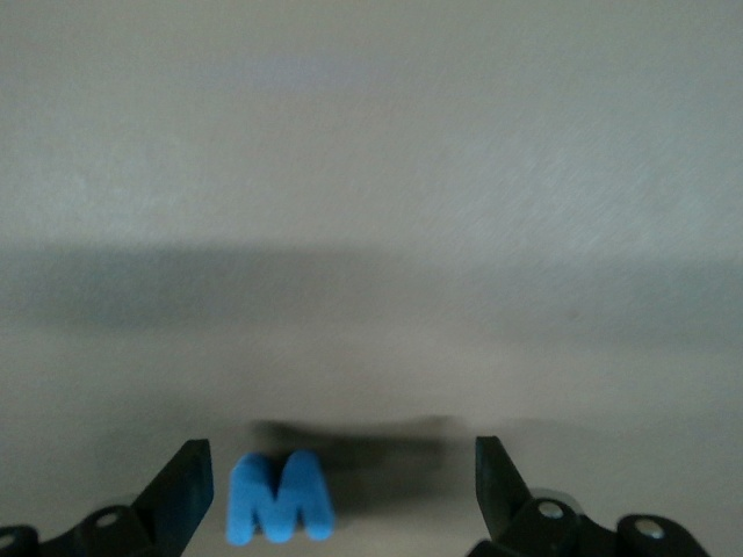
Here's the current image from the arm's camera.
The TCP must translate sideways to align with the blue foam letter @ (279,498), by 2.4cm left.
Looking through the camera, the blue foam letter @ (279,498) is about 16.4cm away.
